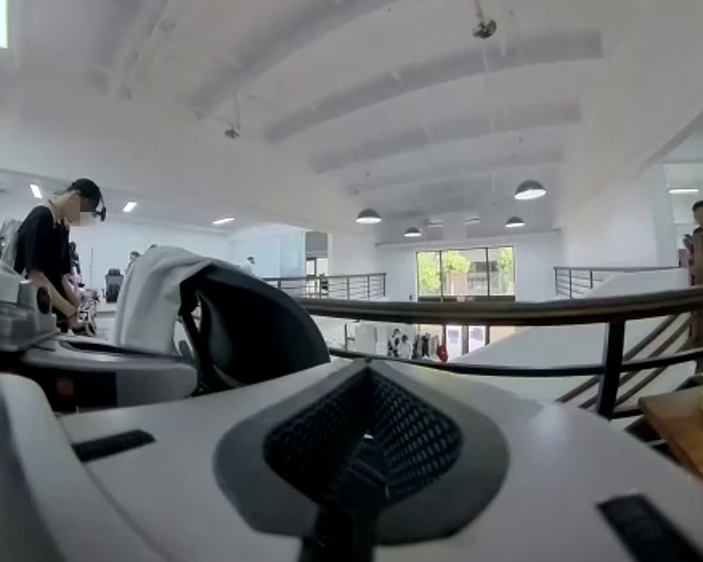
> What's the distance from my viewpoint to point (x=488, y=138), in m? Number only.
3.35
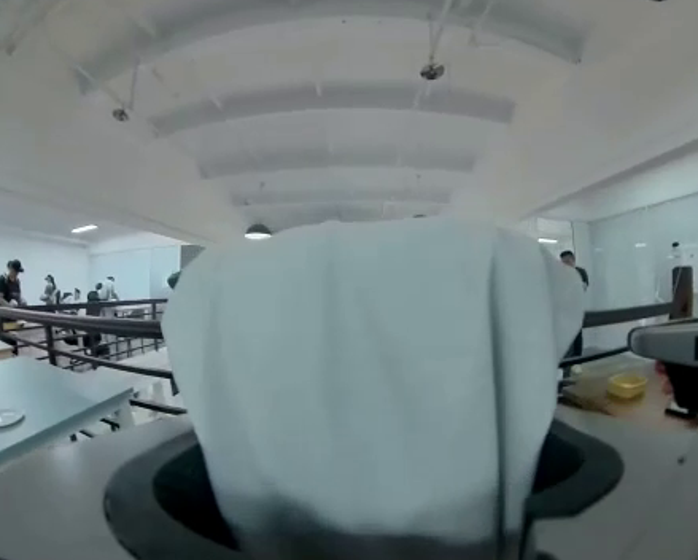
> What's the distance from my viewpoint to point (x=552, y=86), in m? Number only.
1.76
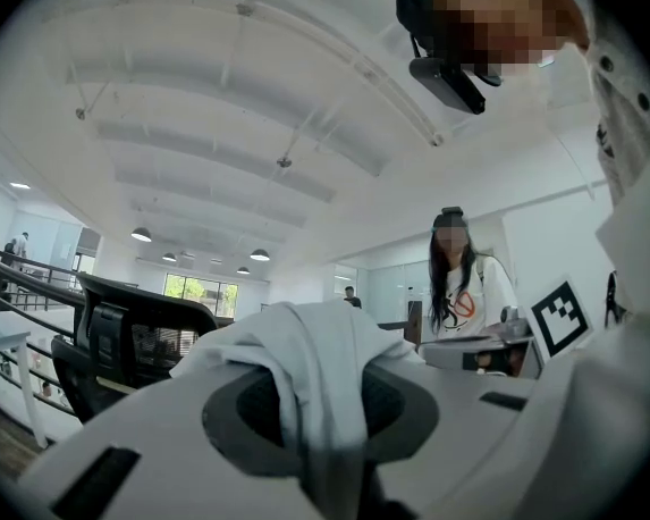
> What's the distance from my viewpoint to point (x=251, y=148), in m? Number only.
2.54
